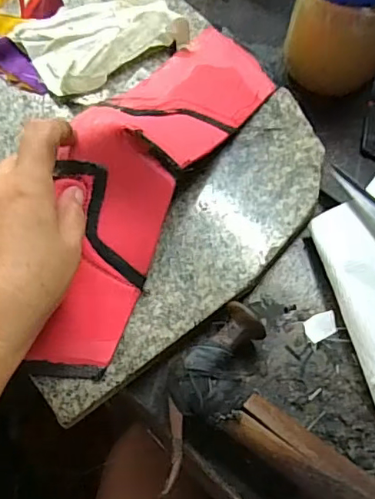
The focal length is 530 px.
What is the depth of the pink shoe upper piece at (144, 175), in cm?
34.7
